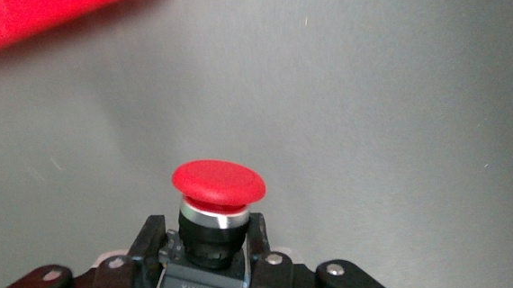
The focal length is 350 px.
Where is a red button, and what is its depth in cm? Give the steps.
Pixel: (218, 181)
Edges: (173, 184), (265, 187)
Size in pixels = sqrt((265 - 173)**2 + (187 - 184)**2) = 92 px
Actual size ~ 3.8 cm
Depth = focal length * actual size / size in pixels = 350 * 3.8 / 92 = 14.5 cm
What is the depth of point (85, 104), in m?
0.271
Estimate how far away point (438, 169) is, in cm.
26.1
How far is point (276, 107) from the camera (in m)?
0.264
